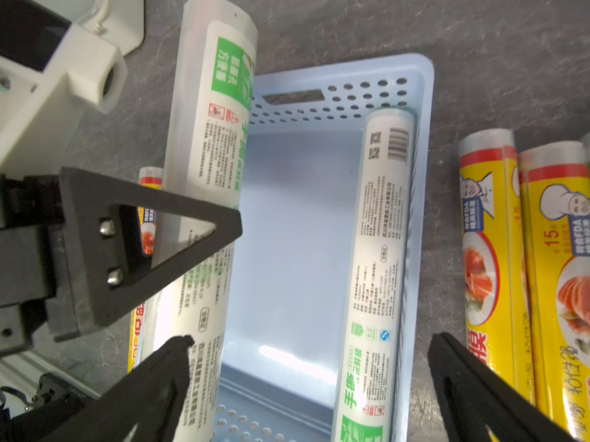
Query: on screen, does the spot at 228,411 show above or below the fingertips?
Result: below
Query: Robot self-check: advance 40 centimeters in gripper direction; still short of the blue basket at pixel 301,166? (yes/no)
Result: no
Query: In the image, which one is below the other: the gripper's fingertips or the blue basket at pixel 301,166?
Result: the gripper's fingertips
